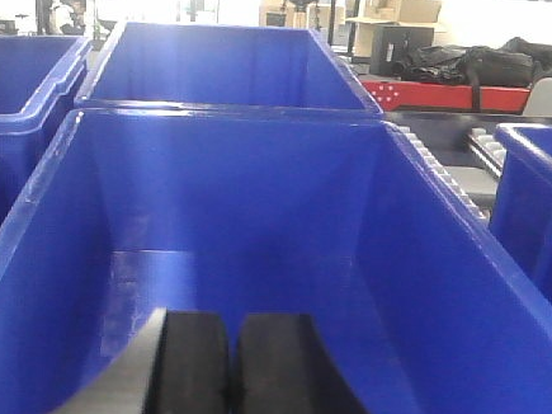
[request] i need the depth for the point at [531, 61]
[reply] approximately 284.3 cm
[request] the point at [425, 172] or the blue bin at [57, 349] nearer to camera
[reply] the blue bin at [57, 349]
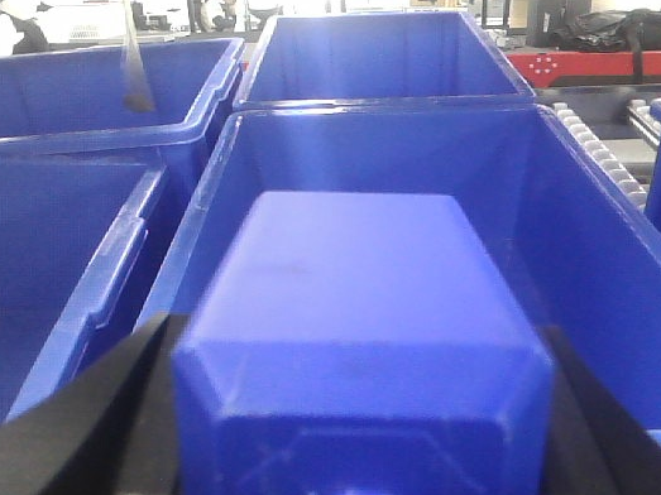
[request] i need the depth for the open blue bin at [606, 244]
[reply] approximately 49.2 cm
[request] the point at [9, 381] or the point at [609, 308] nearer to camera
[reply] the point at [609, 308]
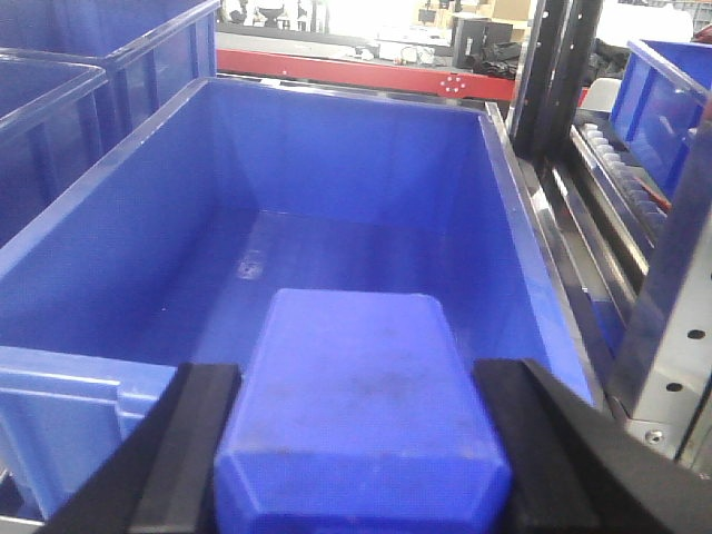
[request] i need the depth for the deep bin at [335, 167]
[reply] approximately 70.0 cm
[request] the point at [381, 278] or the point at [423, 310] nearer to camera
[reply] the point at [423, 310]
